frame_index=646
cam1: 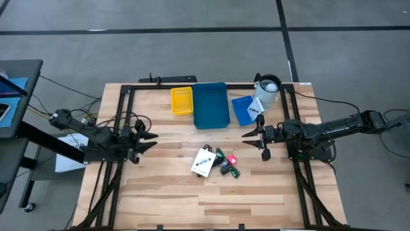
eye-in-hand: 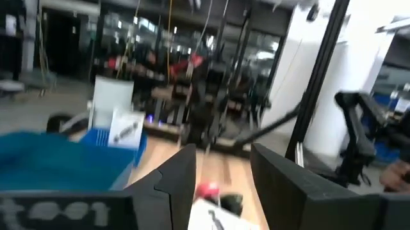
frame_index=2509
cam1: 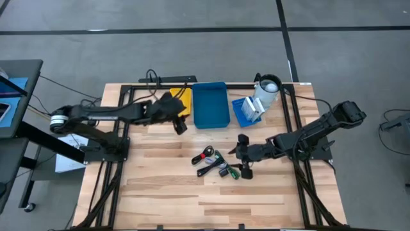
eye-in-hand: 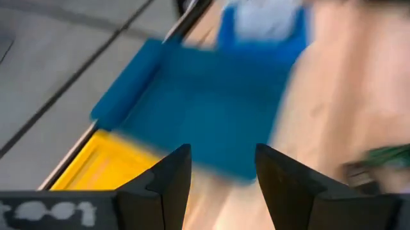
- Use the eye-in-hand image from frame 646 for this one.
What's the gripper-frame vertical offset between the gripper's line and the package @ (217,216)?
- 21.7 centimeters down
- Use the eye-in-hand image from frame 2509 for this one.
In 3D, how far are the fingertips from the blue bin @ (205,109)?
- 23.8 centimeters
